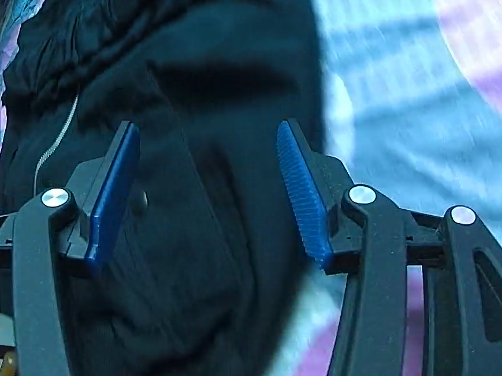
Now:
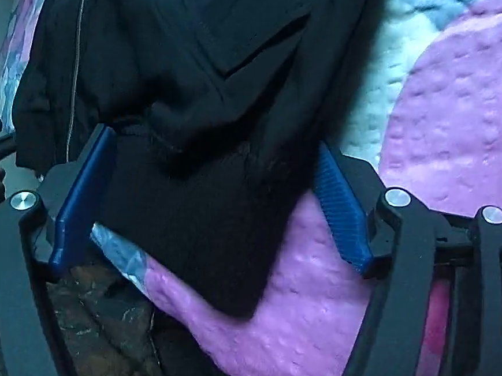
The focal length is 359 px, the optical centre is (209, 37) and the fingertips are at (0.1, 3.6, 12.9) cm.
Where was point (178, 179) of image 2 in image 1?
out of view
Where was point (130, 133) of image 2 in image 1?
[99, 332]
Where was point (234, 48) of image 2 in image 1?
[178, 304]
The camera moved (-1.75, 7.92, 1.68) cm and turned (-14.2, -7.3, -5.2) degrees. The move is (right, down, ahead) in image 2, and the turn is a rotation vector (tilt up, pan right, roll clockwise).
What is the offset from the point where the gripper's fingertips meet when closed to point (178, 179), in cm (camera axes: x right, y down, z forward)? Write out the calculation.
Match in image 1: out of view, so can't triangulate
Depth ≈ 15.2 cm
Right of the camera ≈ -1.4 cm
Down from the camera ≈ 6.4 cm
Offset = (right, down, depth) − fingertips = (-1.4, 6.4, 15.2) − (0.1, 3.6, 12.9) = (-1.5, 2.8, 2.3) cm
Between the fingers? no
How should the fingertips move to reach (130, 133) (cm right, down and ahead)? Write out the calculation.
Match in image 1: (99, 332)
Lens distortion: too large to triangulate
Depth ≈ 19.3 cm
Right of the camera ≈ -4.4 cm
Down from the camera ≈ 5.4 cm
Offset = (right, down, depth) − fingertips = (-4.4, 5.4, 19.3) − (0.1, 3.6, 12.9) = (-4.5, 1.8, 6.4) cm
Between the fingers? no
